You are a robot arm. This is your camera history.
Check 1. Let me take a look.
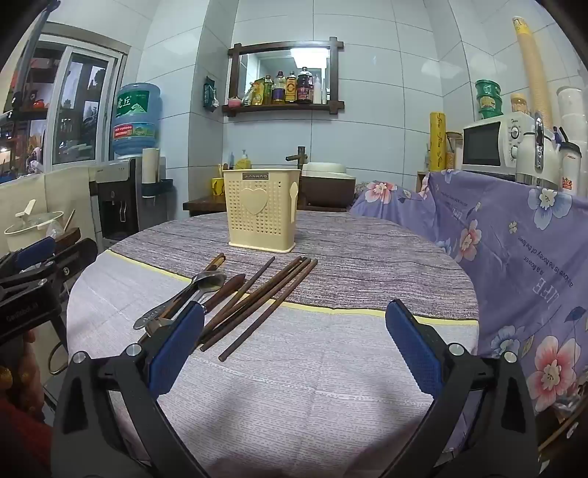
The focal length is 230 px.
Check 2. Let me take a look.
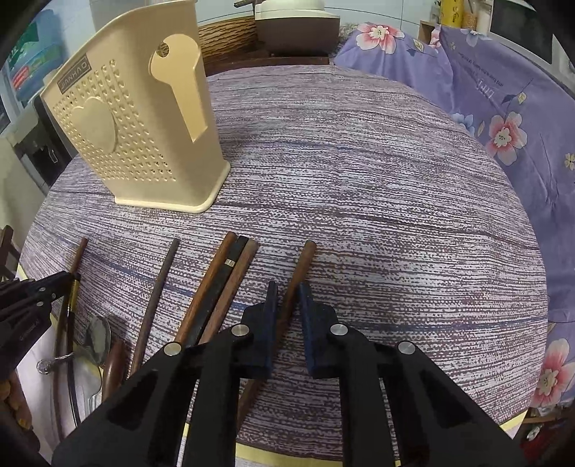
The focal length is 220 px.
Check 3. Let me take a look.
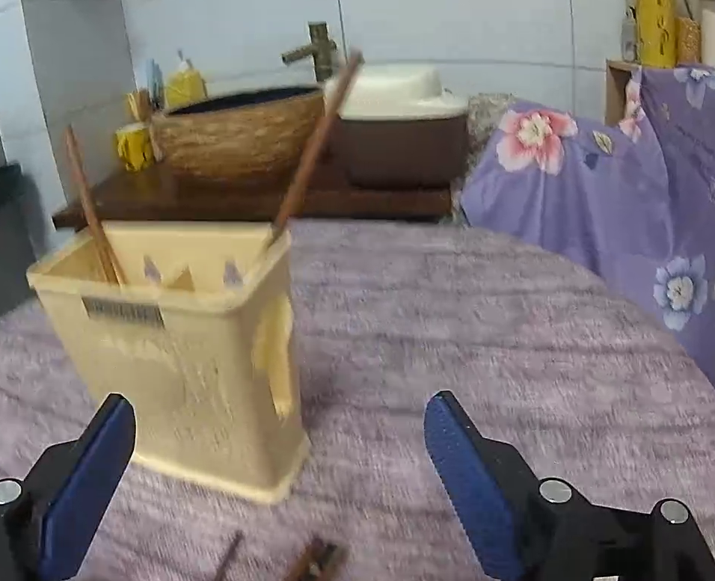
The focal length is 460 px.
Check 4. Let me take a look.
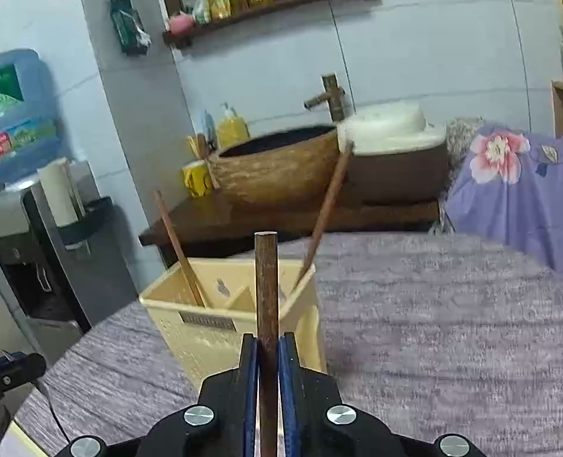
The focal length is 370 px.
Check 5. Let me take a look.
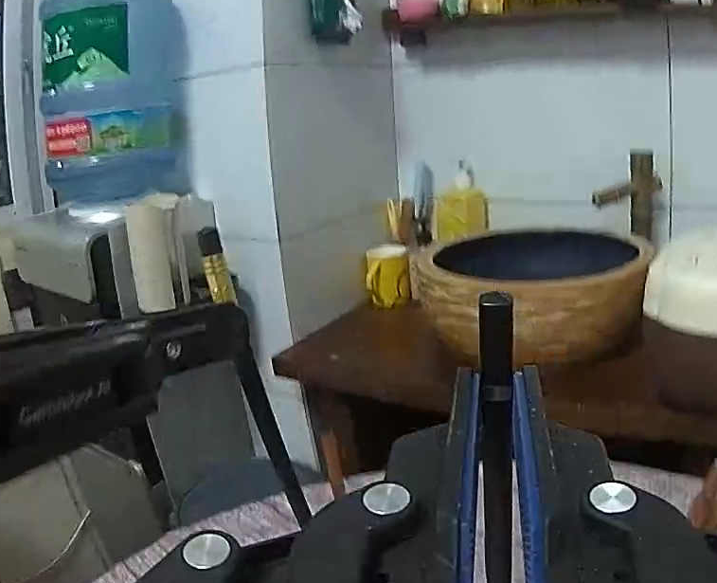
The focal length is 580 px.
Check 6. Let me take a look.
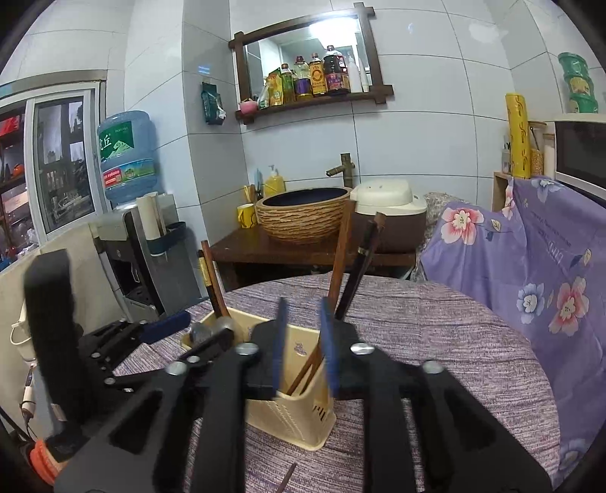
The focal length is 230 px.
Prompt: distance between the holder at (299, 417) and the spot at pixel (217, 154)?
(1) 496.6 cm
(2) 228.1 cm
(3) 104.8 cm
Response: 3

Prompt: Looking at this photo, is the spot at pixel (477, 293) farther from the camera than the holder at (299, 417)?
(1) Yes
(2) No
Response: 1

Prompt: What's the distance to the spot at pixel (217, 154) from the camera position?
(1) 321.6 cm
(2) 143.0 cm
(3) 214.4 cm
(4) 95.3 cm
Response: 4

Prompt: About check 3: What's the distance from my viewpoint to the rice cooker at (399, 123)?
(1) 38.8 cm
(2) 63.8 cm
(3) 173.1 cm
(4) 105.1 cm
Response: 2

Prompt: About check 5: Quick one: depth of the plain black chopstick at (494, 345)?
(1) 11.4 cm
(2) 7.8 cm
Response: 1

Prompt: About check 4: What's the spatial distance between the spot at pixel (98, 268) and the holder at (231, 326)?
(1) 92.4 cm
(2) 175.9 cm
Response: 1

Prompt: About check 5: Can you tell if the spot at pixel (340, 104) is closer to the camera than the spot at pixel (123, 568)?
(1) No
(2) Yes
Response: 1

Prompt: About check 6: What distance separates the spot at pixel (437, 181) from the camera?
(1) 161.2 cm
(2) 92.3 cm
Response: 2

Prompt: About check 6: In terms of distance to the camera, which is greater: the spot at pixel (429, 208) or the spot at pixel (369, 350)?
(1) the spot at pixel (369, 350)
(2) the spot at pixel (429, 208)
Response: 2

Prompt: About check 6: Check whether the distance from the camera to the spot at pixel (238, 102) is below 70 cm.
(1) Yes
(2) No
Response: 2

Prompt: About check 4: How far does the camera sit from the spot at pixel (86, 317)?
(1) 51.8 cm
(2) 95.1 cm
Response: 2

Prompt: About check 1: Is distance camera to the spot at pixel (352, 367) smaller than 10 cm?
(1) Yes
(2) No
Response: 2

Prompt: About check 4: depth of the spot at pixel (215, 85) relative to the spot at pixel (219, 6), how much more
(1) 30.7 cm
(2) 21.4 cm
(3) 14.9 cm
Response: 2

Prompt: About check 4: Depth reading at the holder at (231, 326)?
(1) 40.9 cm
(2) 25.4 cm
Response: 2

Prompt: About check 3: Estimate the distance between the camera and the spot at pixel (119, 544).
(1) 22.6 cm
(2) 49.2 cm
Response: 1

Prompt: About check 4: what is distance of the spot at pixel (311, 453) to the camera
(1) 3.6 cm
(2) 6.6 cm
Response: 2

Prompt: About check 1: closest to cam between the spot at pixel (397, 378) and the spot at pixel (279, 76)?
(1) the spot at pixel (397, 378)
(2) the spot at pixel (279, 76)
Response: 1

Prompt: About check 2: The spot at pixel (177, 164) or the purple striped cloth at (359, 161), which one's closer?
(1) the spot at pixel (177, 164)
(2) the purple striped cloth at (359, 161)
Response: 1

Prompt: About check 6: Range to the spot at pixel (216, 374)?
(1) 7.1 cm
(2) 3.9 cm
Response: 1

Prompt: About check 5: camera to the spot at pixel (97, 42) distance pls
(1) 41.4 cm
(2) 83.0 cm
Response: 2

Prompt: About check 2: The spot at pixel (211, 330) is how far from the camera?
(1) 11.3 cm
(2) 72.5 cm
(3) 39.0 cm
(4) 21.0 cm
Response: 1

